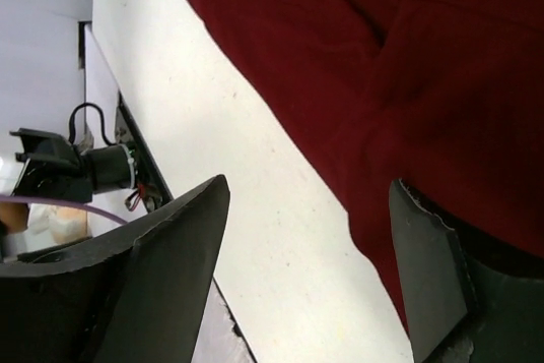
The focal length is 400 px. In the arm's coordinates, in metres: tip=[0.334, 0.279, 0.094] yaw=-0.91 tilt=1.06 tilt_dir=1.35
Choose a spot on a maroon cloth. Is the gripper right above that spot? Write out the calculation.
Maroon cloth: pixel (450, 44)
Spot straight below the gripper: (418, 163)
Error right in the image ≈ 0.015 m
Error up in the image ≈ 0.055 m
Image right, in the arm's axes = (cos(yaw), sin(yaw)) = (cos(-0.91), sin(-0.91)) = (0.614, -0.790)
Image up, in the arm's axes = (-sin(yaw), cos(yaw)) = (0.790, 0.614)
Move = error right × image right + error up × image up = 0.015 × (0.614, -0.790) + 0.055 × (0.790, 0.614) = (0.053, 0.022) m
Goal = tip + move = (0.334, 0.279) + (0.053, 0.022) = (0.387, 0.301) m
Length of the move = √(0.053² + 0.022²) = 0.057 m
Lined up (within 0.02 m)? 0.057 ≥ 0.02, so no
